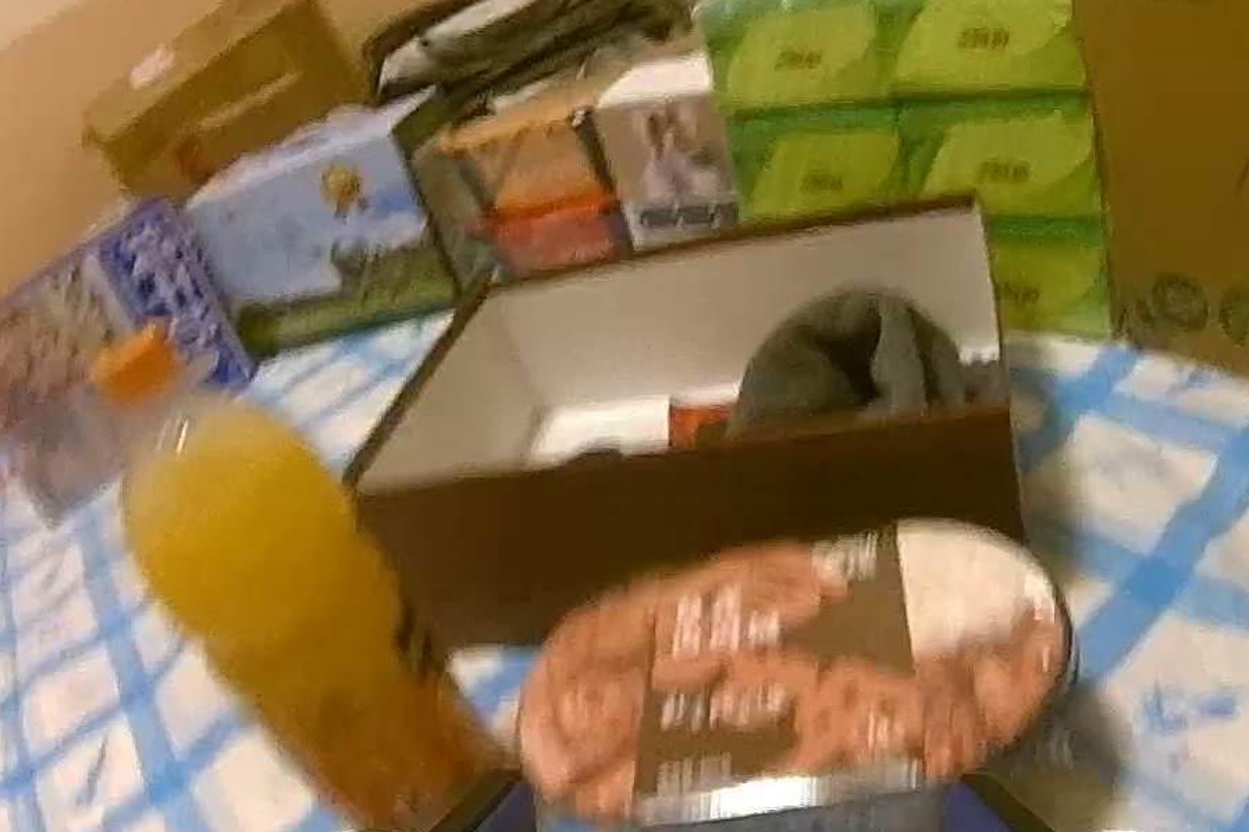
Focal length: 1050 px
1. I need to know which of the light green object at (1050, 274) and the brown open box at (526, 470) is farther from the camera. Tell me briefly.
The light green object is further.
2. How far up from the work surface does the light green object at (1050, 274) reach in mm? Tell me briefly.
It's 72 millimeters tall.
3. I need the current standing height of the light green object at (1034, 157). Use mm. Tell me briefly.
It's 151 millimeters tall.
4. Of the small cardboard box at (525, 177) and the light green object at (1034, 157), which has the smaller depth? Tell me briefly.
The nearer one is the light green object.
